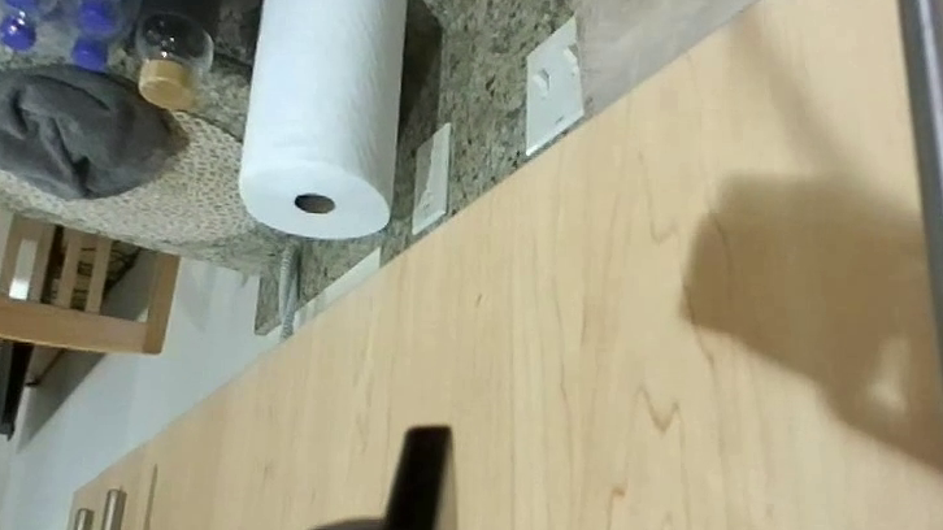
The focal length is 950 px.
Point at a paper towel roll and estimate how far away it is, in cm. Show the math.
Pixel: (318, 146)
Edges: (252, 79), (399, 92)
Apparent size = √((399 − 252)² + (92 − 79)²) = 148 px
Physical size ≈ 14.9 cm
Distance from the camera = focal length × physical size / apparent size = 950 × 14.9 / 148 = 95.6 cm
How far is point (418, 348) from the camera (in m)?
0.355
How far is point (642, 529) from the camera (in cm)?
22.9
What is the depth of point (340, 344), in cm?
42.2
